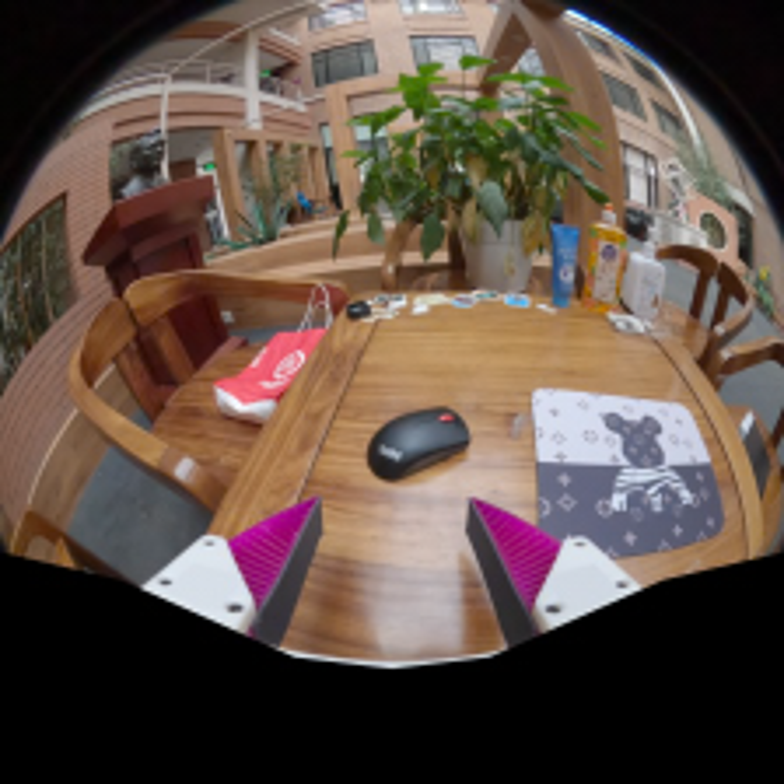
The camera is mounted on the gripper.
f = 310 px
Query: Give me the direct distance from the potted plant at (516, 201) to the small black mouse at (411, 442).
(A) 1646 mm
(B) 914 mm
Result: (B) 914 mm
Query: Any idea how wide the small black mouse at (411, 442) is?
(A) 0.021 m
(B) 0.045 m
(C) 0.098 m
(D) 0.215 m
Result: (B) 0.045 m
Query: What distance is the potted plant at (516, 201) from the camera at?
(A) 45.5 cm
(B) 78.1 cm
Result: (B) 78.1 cm
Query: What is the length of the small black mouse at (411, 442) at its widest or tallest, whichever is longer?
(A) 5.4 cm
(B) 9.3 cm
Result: (B) 9.3 cm
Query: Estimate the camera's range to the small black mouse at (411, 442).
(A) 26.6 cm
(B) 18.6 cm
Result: (A) 26.6 cm
